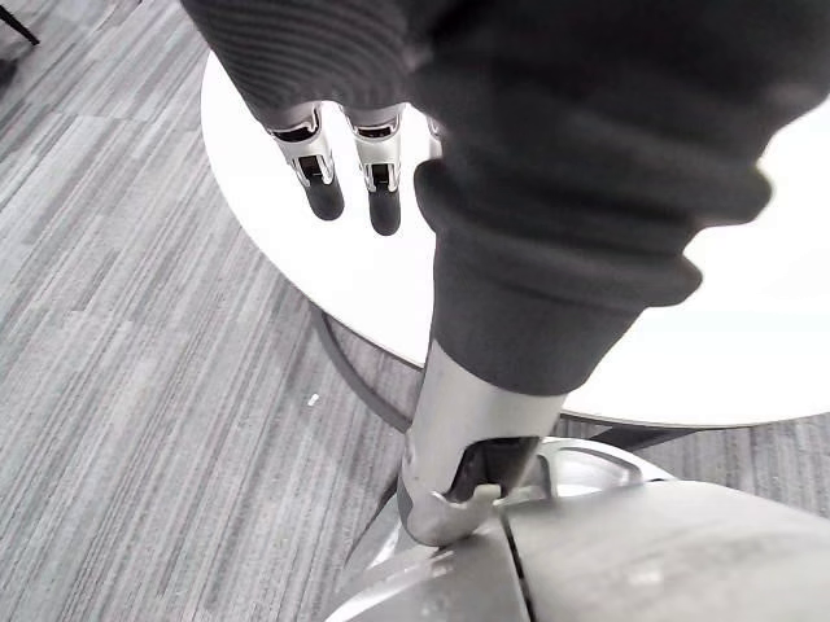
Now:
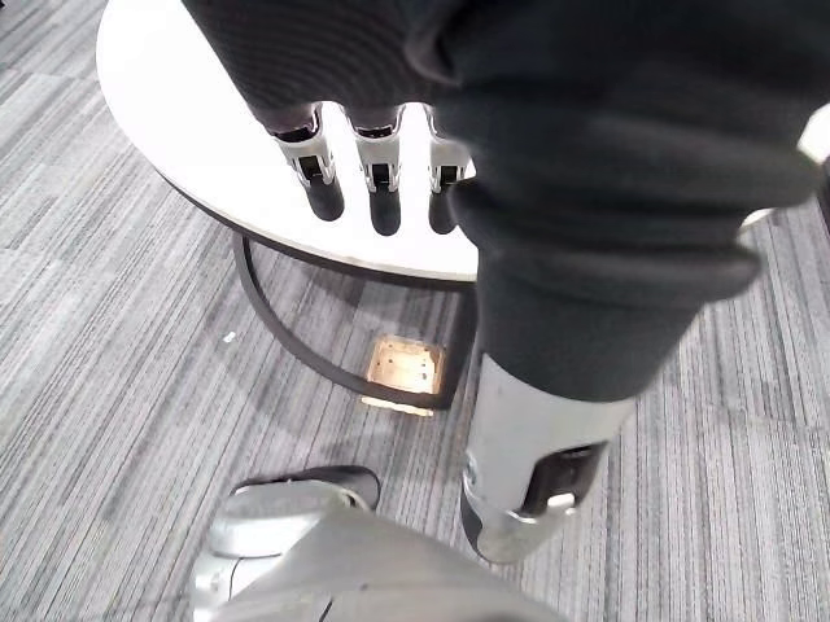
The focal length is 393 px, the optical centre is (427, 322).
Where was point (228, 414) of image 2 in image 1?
[321, 485]
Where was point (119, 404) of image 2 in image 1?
[209, 479]
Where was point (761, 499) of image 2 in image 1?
out of view
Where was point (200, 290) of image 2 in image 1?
[277, 348]
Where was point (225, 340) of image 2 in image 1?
[308, 403]
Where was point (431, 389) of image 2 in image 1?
hidden
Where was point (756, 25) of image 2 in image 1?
on the gripper
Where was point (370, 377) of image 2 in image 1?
hidden
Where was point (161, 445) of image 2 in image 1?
[256, 522]
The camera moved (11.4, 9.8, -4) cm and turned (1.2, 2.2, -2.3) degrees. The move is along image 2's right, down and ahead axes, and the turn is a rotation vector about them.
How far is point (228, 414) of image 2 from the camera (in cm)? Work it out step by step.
Match in image 1: (321, 485)
Lens distortion: small
Corrected for the turn = (321, 485) rotated by (-1.2, -2.2, 2.3) degrees = (297, 492)
Parallax in y = 492 - 414 = 78 px
Pixels from centre = 492 - 322 = 170 px
Depth = (focal length × move down - pixels from centre × move ahead) / parallax = (393 × 9.8 - 170 × (-4)) / 78 = (3851.4 - (-680)) / 78 = 4531.4 / 78 = 58.1 cm
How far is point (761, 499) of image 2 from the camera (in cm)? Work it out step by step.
Match in image 1: out of view, so can't triangulate
Estimated depth ≈ 58.6 cm
